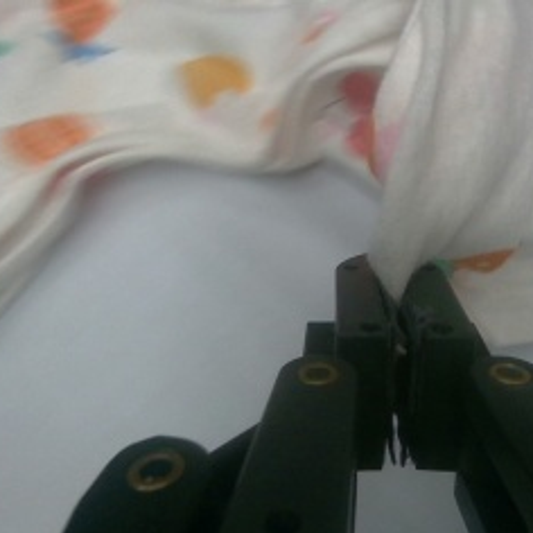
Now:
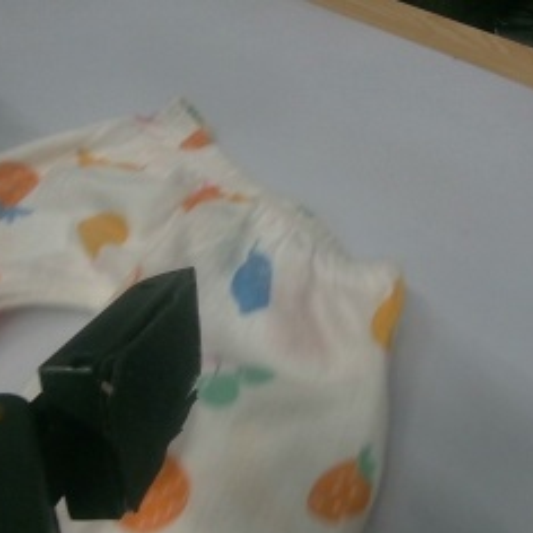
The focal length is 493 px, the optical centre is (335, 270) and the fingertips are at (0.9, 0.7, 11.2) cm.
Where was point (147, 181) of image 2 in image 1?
[264, 13]
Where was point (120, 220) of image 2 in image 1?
[236, 63]
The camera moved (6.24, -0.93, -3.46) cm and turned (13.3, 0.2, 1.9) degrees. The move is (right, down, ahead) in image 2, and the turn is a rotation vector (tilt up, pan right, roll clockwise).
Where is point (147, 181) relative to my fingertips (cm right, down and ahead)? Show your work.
In image 1: (264, 13)
Lens distortion: small
Corrected for the turn = (264, 13) rotated by (-13.3, -0.2, -1.9) degrees = (262, 147)
Parallax in x = 262 - 147 = 115 px
Pixels from centre = 262 - 335 = -73 px
Depth = (focal length · move right - pixels from centre · move ahead) / parallax = (493 · 6.24 - (-73) · (-3.46)) / 115 = (3076.32 - 252.58) / 115 = 2823.74 / 115 = 24.6 cm
Right of the camera = (x - centre x) · depth / focal length = (147 - 335) · 24.6 / 493 = -9.4 cm
Down from the camera = (y - centre y) · depth / focal length = (181 - 270) · 24.6 / 493 = -4.4 cm
Offset = (right, down, depth) - fingertips = (-9.4, -4.4, 24.6) - (0.9, 0.7, 11.2) = (-10.3, -5.1, 13.4) cm
Is that point where the fingertips would close? no
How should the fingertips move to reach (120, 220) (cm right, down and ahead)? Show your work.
In image 1: (236, 63)
Lens distortion: small
Corrected for the turn = (236, 63) rotated by (-13.3, -0.2, -1.9) degrees = (236, 191)
Parallax in x = 236 - 120 = 116 px
Pixels from centre = 236 - 335 = -99 px
Depth = (focal length · move right - pixels from centre · move ahead) / parallax = (493 · 6.24 - (-99) · (-3.46)) / 116 = (3076.32 - 342.54) / 116 = 2733.78 / 116 = 23.6 cm
Right of the camera = (x - centre x) · depth / focal length = (120 - 335) · 23.6 / 493 = -10.3 cm
Down from the camera = (y - centre y) · depth / focal length = (220 - 270) · 23.6 / 493 = -2.4 cm
Offset = (right, down, depth) - fingertips = (-10.3, -2.4, 23.6) - (0.9, 0.7, 11.2) = (-11.2, -3.1, 12.4) cm
Is that point where the fingertips would close? no
